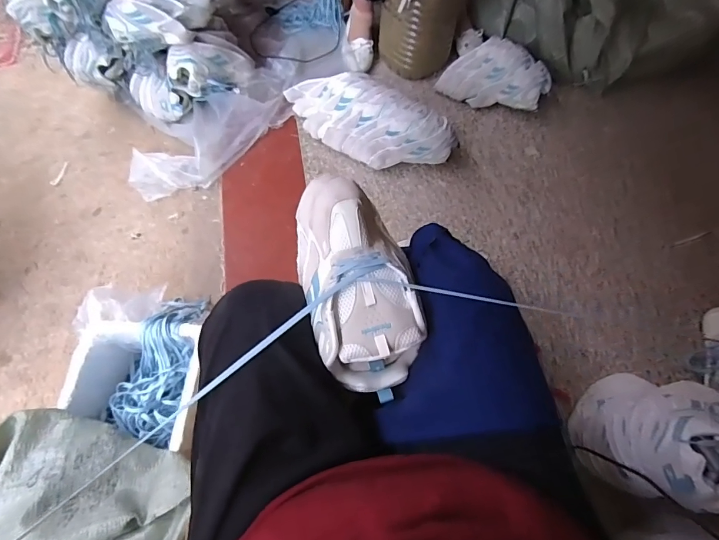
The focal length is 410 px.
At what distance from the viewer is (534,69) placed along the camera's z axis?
1.116 m

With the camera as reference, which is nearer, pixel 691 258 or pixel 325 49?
pixel 691 258

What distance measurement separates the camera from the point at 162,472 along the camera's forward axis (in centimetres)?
65.0

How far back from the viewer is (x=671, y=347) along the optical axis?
0.880 metres

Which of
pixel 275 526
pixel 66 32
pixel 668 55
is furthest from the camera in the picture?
pixel 668 55

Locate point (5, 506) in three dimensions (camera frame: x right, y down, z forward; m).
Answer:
(-0.526, 0.352, 0.590)

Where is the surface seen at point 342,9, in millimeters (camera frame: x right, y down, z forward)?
(-54, -802, 1315)

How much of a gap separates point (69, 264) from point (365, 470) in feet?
3.290

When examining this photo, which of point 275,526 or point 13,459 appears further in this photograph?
point 13,459

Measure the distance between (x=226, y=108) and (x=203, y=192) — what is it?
0.252 metres

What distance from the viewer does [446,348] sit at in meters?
0.425

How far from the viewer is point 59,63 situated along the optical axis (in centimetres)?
111.8

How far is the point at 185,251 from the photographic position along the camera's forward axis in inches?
39.87

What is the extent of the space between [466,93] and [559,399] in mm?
852

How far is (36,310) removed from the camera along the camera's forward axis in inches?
38.49

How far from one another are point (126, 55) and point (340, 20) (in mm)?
636

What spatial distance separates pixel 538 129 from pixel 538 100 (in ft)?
0.252

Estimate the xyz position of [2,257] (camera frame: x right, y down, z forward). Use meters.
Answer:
(-0.917, -0.031, 1.054)

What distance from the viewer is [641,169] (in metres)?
1.125

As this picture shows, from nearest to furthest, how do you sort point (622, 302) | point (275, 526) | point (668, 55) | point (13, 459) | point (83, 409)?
point (275, 526) < point (13, 459) < point (83, 409) < point (622, 302) < point (668, 55)

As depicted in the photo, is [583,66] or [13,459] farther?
[583,66]

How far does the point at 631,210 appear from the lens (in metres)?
1.071

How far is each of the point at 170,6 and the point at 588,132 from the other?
116.1 centimetres
